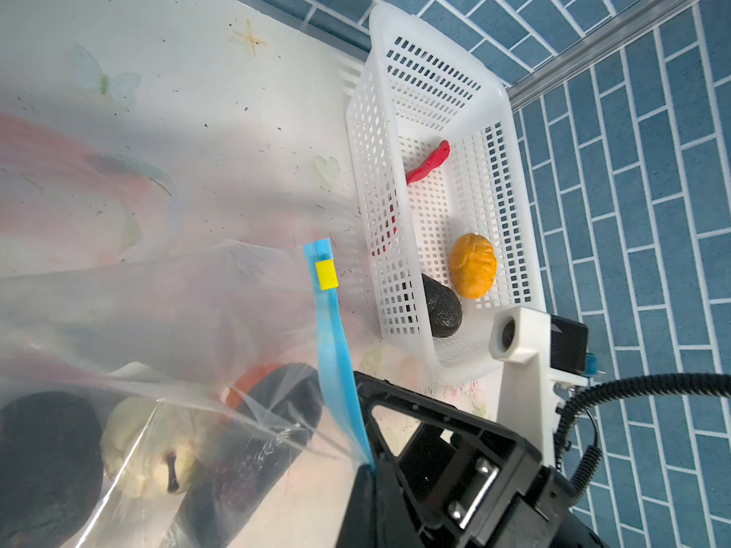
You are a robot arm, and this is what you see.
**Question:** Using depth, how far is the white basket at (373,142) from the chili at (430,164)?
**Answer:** Looks like 13.5 centimeters.

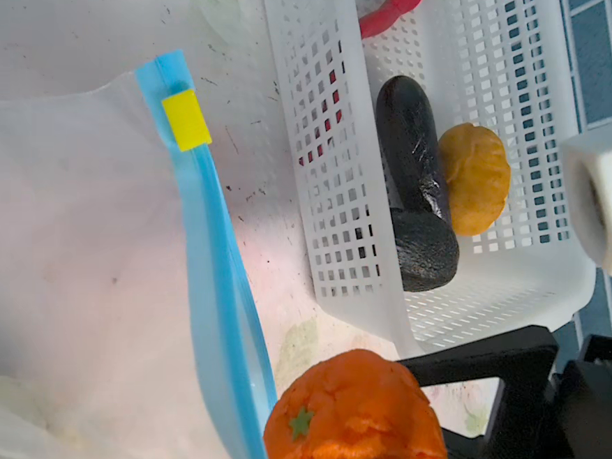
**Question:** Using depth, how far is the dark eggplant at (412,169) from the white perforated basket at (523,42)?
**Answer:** Looks like 15.0 centimeters.

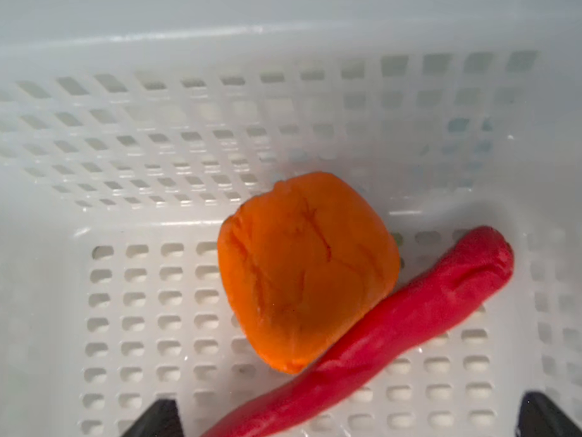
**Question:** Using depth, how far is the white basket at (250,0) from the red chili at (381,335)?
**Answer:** Looks like 11.5 centimeters.

